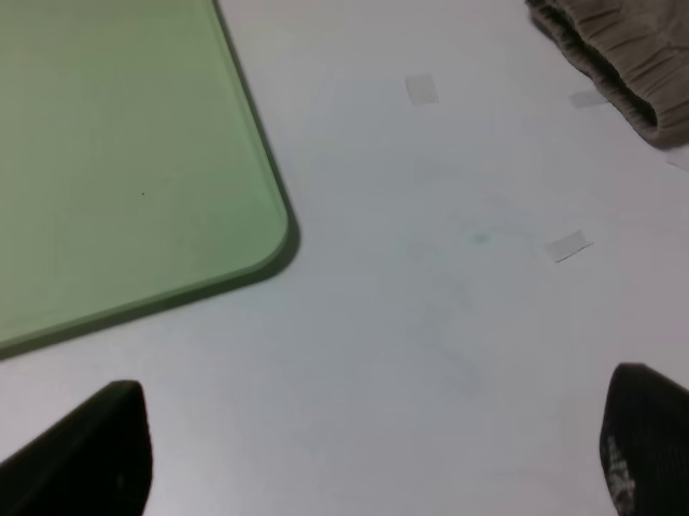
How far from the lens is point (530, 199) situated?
41.5cm

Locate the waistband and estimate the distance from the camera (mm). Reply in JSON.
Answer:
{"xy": [630, 60], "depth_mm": 436}

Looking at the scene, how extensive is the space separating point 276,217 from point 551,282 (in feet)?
0.561

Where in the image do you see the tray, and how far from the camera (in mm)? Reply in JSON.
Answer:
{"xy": [109, 139], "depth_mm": 452}

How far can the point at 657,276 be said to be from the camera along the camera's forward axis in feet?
1.254

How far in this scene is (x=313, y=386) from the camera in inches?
14.08

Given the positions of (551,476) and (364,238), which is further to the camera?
(364,238)

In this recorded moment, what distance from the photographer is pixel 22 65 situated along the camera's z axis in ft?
1.622

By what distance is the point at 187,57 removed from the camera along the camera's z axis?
1.615 ft

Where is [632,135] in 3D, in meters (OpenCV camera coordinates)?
(0.191, -0.079, 0.437)

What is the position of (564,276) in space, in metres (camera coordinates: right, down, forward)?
(0.129, 0.012, 0.385)

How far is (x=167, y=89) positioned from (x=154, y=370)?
21.5 centimetres

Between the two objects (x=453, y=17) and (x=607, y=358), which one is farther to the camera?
(x=453, y=17)

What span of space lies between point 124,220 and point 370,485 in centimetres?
22.3

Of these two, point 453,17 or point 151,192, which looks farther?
point 453,17

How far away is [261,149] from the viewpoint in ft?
1.426

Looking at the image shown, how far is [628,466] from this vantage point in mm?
94

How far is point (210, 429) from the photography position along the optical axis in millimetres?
348

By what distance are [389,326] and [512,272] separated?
3.20 inches
